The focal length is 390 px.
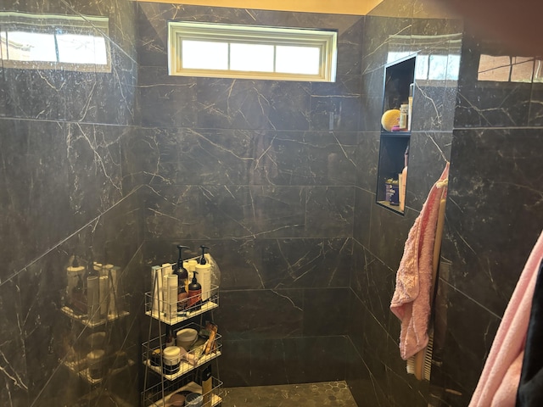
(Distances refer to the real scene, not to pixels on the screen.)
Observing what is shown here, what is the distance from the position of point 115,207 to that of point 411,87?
5.16 feet

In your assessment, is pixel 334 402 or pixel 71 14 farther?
pixel 334 402

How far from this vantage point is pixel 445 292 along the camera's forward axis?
1.30 metres

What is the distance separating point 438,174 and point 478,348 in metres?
0.79

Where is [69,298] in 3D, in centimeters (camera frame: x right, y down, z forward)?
(-65, 30, 126)

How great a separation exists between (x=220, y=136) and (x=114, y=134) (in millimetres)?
796

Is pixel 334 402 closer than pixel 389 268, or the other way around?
pixel 389 268

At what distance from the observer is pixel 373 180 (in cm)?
238

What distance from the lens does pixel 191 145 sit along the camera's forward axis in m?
2.50

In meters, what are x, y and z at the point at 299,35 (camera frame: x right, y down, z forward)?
(0.18, -1.11, 2.58)

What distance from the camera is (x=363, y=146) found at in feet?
8.31

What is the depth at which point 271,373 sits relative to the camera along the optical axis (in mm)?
2816

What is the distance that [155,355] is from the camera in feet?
7.45

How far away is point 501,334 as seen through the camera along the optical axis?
2.57ft

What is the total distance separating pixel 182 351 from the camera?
2.31 m

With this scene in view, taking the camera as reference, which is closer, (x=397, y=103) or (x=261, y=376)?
(x=397, y=103)

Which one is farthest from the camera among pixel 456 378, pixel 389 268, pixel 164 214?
pixel 164 214

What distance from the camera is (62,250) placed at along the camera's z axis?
1198 mm

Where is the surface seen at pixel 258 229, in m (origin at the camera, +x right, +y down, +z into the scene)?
(-0.09, 0.17, 2.64)

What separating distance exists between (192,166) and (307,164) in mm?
760

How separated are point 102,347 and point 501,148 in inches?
63.6

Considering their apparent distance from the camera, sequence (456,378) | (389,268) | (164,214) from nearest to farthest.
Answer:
(456,378)
(389,268)
(164,214)

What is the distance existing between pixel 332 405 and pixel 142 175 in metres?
1.98
